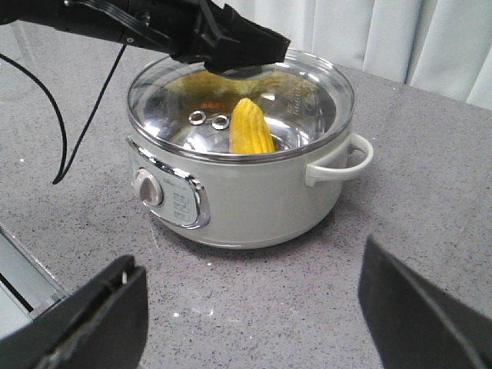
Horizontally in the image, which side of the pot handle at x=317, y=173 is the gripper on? Left
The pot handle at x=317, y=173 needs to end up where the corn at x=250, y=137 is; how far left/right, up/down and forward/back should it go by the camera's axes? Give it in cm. 6 cm to the left, 4 cm up, 8 cm forward
